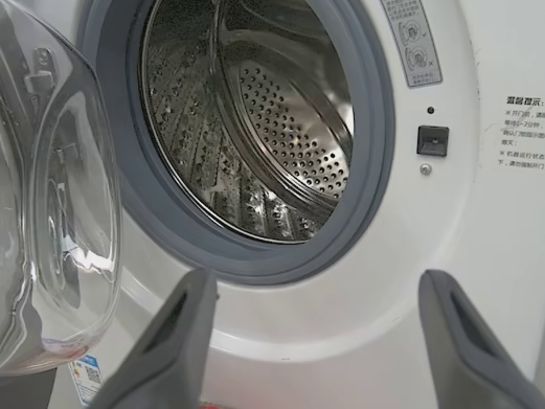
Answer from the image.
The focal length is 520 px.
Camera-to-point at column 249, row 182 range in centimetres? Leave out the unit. 83.1
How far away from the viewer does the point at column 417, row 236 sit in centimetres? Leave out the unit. 40.6
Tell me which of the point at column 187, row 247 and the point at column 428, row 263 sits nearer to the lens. point at column 428, row 263
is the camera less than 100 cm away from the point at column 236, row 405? Yes
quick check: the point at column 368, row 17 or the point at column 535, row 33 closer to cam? point at column 535, row 33
